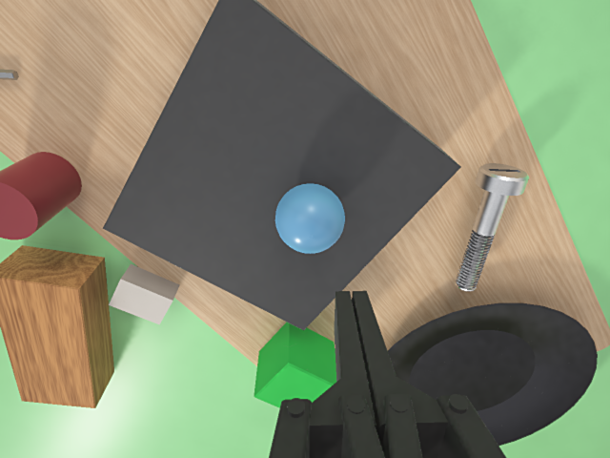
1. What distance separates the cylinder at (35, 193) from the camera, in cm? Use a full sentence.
The cylinder at (35, 193) lies at roughly 21.4 centimeters from the camera.
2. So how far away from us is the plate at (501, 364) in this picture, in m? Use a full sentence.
The plate at (501, 364) has a depth from the camera of 0.353 meters.
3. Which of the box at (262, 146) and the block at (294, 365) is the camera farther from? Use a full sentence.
Between the box at (262, 146) and the block at (294, 365), the one lying at greater depth is the block.
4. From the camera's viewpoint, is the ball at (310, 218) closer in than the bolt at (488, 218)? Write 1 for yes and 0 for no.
1
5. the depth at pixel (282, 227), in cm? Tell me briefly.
Pixel (282, 227) is at a depth of 19.8 centimeters.
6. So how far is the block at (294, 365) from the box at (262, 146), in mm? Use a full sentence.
The Euclidean distance from the block at (294, 365) to the box at (262, 146) measures 171 millimeters.
